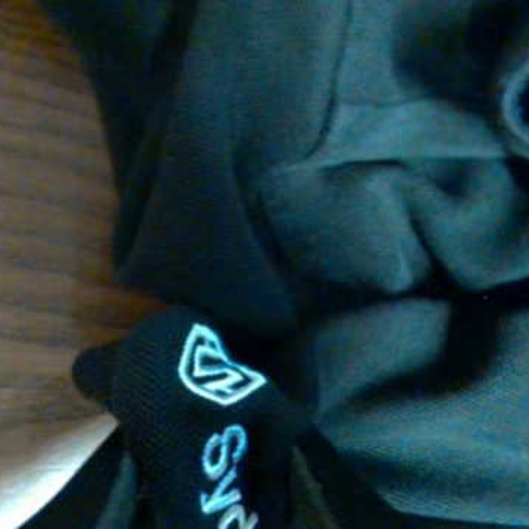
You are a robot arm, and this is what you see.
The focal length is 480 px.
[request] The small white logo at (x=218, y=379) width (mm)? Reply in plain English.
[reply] I'd put it at 12 millimeters.
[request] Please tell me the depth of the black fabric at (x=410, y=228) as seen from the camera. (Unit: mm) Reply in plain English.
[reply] Approximately 100 millimeters.
